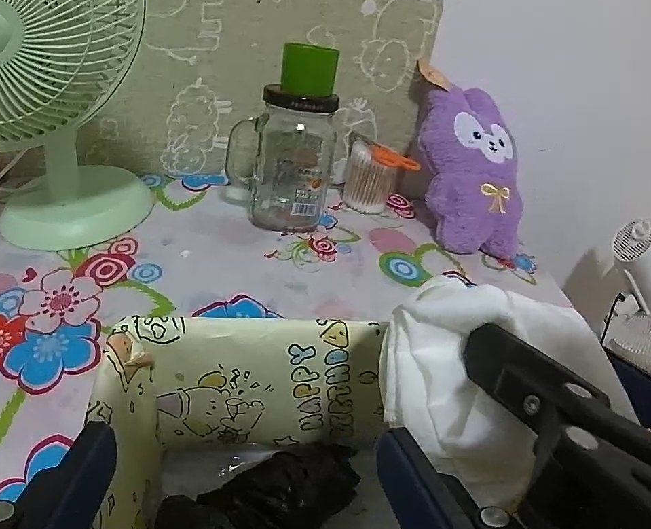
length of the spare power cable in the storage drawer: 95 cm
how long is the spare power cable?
The spare power cable is 95 cm long.
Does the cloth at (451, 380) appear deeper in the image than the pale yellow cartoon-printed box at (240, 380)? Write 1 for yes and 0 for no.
0
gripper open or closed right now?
The gripper looks open, with its jaws spread apart.
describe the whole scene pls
A table with a colorful floral cover holds a light green fan, a glass mug jar, a container of thin sticks with an orange lid, and a purple plush toy. In front is an open pale yellow cartoon-printed box with crumpled black material inside. A white cloth hangs by the gripper on the right, and another small fan is visible at the far right.
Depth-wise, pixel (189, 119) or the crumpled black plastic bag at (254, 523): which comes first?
The crumpled black plastic bag at (254, 523)
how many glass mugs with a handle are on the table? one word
One
